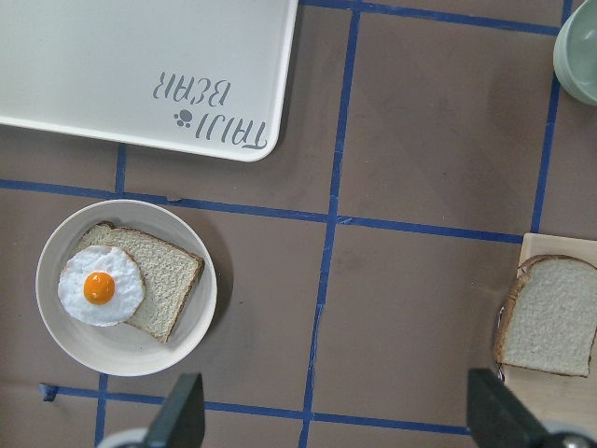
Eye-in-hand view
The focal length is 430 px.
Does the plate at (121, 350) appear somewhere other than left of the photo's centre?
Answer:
No
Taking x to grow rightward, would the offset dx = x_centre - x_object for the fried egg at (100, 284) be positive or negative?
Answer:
Positive
